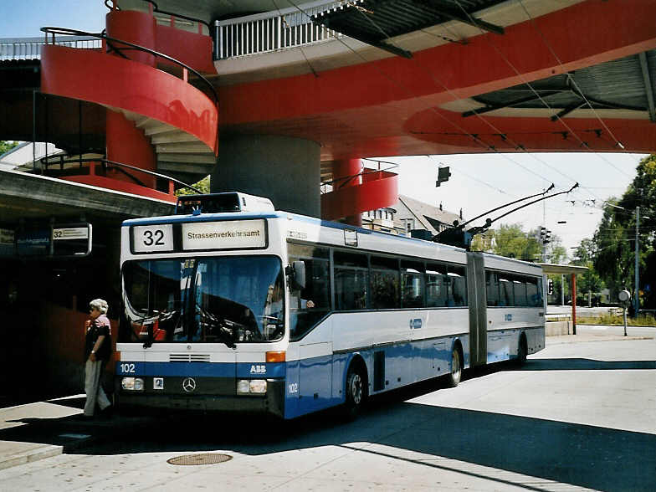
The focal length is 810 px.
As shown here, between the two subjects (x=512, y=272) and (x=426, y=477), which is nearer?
(x=426, y=477)

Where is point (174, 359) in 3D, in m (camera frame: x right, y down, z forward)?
(-2.00, 1.48, 10.62)

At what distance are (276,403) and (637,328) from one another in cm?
4995

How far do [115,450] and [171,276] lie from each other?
2.33m

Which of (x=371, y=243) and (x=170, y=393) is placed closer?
(x=170, y=393)

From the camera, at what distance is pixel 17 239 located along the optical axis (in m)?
14.6

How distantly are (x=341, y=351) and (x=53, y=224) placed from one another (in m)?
5.51

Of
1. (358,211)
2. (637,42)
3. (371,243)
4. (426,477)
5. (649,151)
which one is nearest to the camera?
(426,477)

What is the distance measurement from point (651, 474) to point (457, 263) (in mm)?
9736

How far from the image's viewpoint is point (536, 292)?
2558 centimetres

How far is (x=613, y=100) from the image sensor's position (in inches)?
971

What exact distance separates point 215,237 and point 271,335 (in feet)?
4.95

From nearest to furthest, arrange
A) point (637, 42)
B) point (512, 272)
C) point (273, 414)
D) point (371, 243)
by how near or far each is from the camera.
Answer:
point (273, 414)
point (371, 243)
point (637, 42)
point (512, 272)

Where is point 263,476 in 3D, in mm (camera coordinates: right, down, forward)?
(-675, 2430, 8590)

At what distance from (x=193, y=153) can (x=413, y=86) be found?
6.76 metres

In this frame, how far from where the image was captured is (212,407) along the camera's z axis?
34.1 feet

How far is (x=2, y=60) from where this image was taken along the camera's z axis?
2531 cm

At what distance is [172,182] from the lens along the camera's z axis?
76.6 feet

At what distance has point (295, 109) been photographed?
23.9m

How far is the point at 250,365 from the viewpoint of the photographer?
10287 mm

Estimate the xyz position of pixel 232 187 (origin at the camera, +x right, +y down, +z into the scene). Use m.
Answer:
(-3.09, -1.87, 26.29)

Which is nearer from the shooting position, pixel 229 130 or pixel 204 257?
pixel 204 257

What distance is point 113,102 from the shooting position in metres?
19.3
